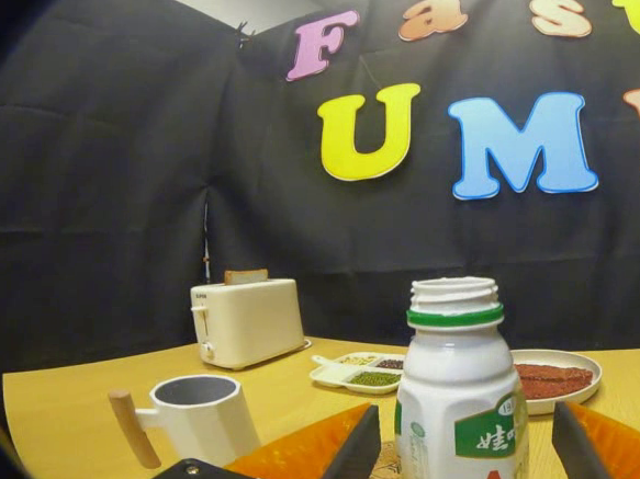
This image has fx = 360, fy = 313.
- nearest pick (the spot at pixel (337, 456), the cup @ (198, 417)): The spot at pixel (337, 456).
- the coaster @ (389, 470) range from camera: 0.243 m.
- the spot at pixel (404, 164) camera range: 0.937 m.
